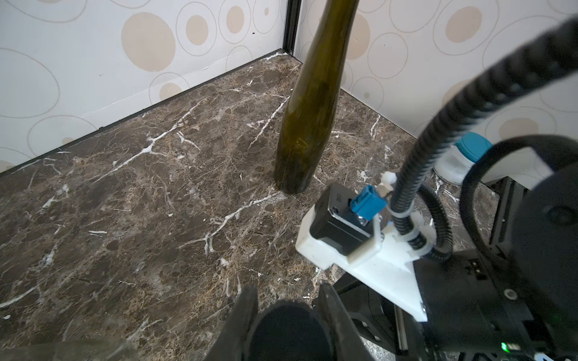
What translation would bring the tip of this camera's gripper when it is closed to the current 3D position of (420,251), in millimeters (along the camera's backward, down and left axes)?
(-31, -8, -84)

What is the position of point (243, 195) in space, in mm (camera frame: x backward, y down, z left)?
(-380, 29, 80)

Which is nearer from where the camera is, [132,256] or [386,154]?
[132,256]

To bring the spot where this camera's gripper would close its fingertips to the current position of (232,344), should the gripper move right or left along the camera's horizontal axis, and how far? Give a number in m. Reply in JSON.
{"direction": "left", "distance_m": 0.017}

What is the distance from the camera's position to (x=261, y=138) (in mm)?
458

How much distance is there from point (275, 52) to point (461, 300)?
2.420ft

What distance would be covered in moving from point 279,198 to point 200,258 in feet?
0.53

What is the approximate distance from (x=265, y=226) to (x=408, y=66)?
0.52m

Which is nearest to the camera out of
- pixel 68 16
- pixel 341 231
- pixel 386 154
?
pixel 341 231

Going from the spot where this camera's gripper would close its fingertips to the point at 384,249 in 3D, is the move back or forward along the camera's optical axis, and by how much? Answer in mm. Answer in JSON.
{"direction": "forward", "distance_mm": 36}

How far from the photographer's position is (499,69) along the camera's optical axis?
49 millimetres

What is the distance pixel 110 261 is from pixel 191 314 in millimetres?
143

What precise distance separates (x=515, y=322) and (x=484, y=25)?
0.53 meters

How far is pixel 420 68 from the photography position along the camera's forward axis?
1.654ft

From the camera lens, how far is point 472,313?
0.397 ft

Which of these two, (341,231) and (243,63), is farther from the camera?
(243,63)

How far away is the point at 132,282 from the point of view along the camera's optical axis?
28.8 centimetres

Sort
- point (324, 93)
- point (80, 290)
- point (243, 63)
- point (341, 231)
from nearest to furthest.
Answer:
1. point (341, 231)
2. point (324, 93)
3. point (80, 290)
4. point (243, 63)

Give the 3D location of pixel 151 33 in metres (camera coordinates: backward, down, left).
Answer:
(-0.414, -0.280, 0.277)

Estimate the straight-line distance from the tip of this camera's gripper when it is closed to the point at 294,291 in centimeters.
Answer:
24.2

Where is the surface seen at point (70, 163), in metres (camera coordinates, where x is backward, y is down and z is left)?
(-0.366, -0.027, 0.391)

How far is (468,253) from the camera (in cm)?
13.9

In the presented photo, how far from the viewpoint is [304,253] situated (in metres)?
0.14

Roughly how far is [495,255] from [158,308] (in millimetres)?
363

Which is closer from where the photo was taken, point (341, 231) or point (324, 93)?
point (341, 231)

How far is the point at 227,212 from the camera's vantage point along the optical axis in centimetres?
35.9

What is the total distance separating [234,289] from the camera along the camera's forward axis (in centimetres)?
30.1
